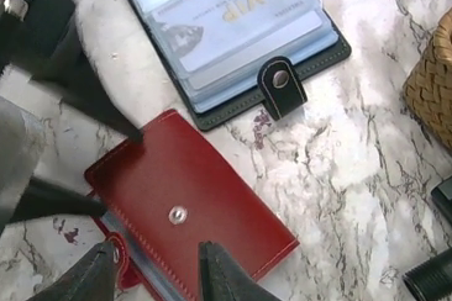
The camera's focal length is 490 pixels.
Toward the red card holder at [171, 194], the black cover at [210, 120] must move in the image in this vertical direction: down.
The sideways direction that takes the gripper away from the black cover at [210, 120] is left.
